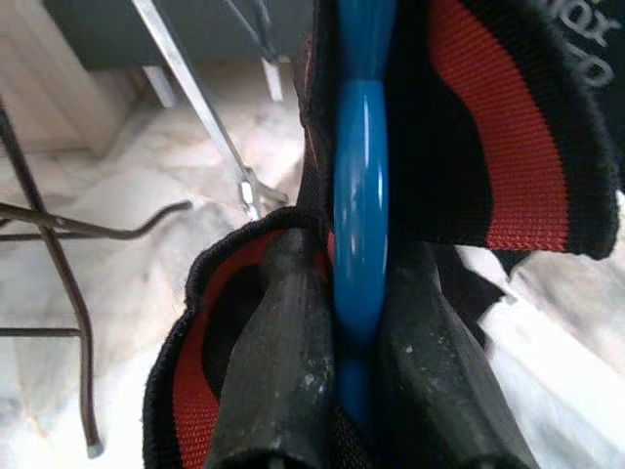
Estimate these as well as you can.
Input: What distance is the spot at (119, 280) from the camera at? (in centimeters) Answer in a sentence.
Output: The spot at (119, 280) is at a depth of 92.6 cm.
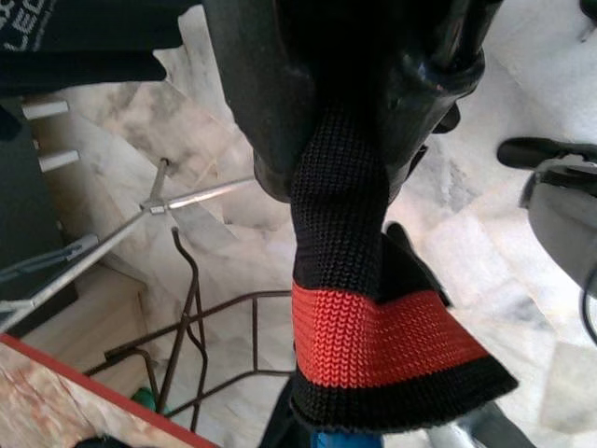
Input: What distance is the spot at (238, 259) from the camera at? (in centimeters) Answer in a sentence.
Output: The spot at (238, 259) is at a depth of 99.4 cm.
